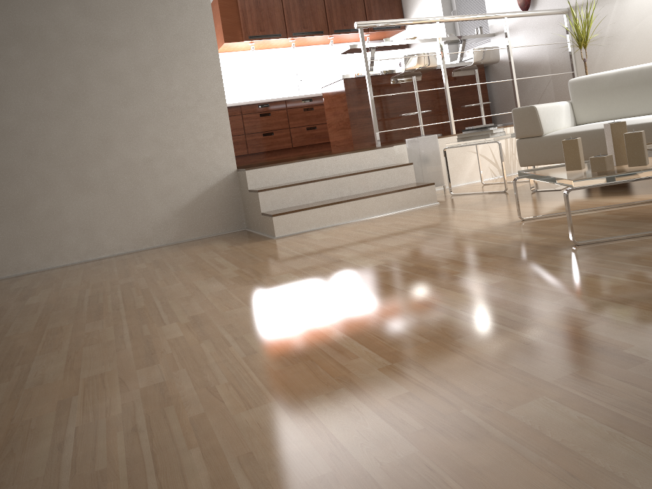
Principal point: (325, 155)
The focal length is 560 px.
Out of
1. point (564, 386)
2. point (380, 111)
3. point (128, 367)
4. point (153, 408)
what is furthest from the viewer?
point (380, 111)

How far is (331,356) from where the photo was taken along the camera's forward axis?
139 centimetres

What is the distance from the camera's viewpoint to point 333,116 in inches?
248

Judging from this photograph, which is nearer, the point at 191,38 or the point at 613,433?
the point at 613,433

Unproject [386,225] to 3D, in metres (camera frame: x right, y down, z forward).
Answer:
(0.36, 0.42, 3.31)

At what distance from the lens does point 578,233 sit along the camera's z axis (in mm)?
2326

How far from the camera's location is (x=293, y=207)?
3.73 m

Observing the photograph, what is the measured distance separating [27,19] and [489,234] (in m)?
3.20

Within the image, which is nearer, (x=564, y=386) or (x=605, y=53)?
(x=564, y=386)

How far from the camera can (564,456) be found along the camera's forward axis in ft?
2.77

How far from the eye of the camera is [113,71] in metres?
3.86

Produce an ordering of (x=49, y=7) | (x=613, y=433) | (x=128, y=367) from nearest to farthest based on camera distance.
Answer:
1. (x=613, y=433)
2. (x=128, y=367)
3. (x=49, y=7)

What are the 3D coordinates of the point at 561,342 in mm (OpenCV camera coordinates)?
(534, 423, 1262)

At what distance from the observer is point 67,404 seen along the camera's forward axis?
1.34 m

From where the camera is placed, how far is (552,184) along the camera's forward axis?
398 centimetres

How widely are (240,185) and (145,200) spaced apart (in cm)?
68

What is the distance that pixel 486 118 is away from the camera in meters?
6.60

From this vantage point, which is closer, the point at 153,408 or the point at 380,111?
the point at 153,408

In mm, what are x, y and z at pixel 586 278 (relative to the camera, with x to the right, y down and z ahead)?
(793, 376, 1700)

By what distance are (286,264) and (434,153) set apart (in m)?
2.17

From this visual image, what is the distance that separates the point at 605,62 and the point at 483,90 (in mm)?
1606

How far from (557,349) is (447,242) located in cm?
133

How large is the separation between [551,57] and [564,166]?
3.48 metres
